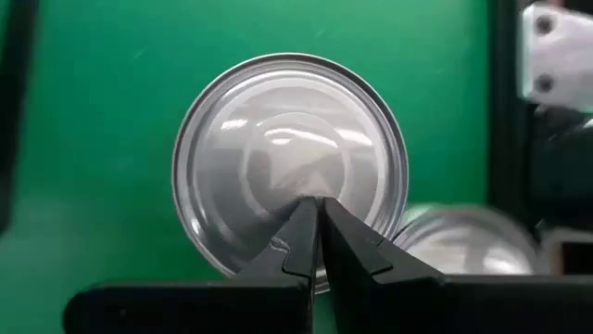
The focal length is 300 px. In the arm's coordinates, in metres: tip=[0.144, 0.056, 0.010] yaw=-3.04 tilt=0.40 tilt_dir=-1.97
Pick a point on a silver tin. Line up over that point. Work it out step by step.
Silver tin: pixel (279, 153)
Spot straight below the gripper: (306, 208)
Offset right in the picture: about -0.015 m
Offset up in the picture: about 0.023 m
Picture right, in the arm's axes = (cos(yaw), sin(yaw)) = (cos(-3.04), sin(-3.04)) = (-0.995, -0.101)
Picture up, in the arm's axes = (-sin(yaw), cos(yaw)) = (0.101, -0.995)
Move = offset right * picture right + offset up * picture up = -0.015 * (-0.995, -0.101) + 0.023 * (0.101, -0.995) = (0.017, -0.021) m
Goal = tip + move = (0.144, 0.056) + (0.017, -0.021) = (0.161, 0.035) m
Distance to move = sqrt(0.017^2 + (-0.021)^2) = 0.027 m
Lined up to begin with (within 0.02 m)? 0.027 >= 0.02, so no
